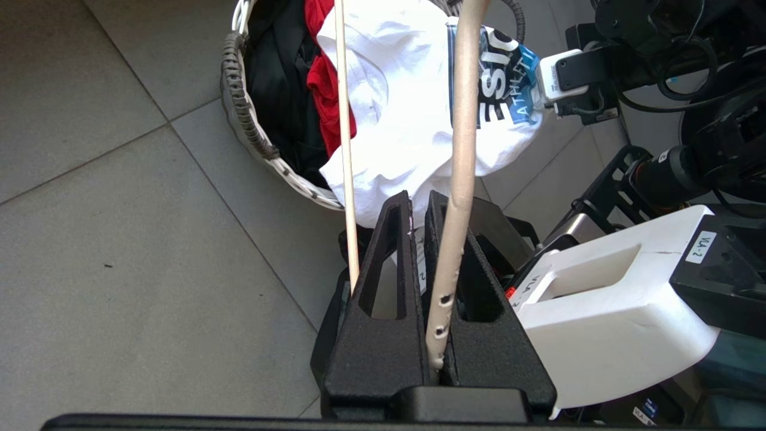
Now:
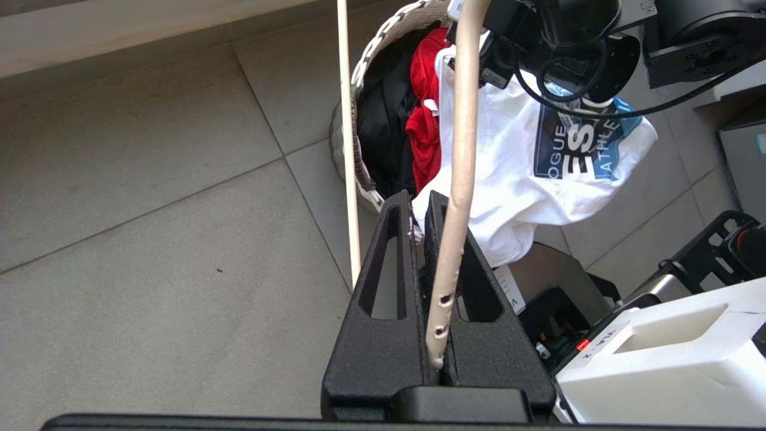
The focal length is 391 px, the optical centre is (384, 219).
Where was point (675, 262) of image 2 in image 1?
[586, 200]
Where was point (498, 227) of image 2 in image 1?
[419, 186]
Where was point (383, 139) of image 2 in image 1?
[283, 96]
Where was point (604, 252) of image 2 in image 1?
[518, 192]
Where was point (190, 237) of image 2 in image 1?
[59, 232]
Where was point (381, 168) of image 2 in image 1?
[284, 130]
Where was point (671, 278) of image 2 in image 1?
[584, 216]
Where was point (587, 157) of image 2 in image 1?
[502, 103]
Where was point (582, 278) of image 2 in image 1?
[503, 223]
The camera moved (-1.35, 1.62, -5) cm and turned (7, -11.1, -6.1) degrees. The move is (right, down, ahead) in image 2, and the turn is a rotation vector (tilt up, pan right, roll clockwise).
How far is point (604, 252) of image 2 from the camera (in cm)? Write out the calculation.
Same point in image 1: (518, 192)
Lens distortion: small
Corrected for the turn = (518, 192) rotated by (-7, 11.1, 6.1) degrees = (610, 260)
Parallax in y = 260 − 252 = 8 px, too small to triangulate
Depth ≈ 110.2 cm
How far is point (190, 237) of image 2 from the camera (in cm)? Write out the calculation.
Same point in image 1: (59, 232)
Lens distortion: small
Corrected for the turn = (59, 232) rotated by (-7, 11.1, 6.1) degrees = (167, 249)
Parallax in x = 167 − 190 = -23 px
Pixels from centre = 167 − 384 = -217 px
Depth = (focal length × move right − pixels from centre × move ahead) / parallax = (391 × (-1.35) − (-217) × (-5)) / (-23) = (-527.85 − 1085) / (-23) = -1612.85 / (-23) = 70.1 cm
